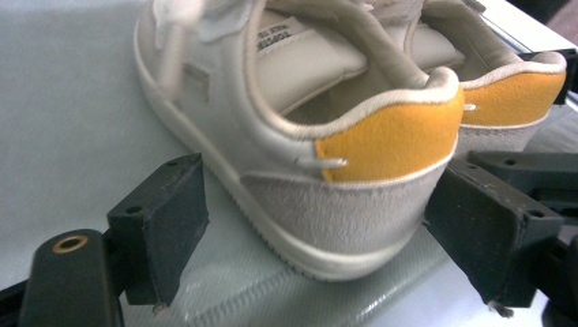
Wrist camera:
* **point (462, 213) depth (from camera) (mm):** 75
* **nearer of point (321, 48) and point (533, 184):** point (533, 184)
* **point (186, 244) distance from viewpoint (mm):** 81
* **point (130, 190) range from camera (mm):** 111
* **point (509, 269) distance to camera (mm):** 62
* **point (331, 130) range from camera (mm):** 73
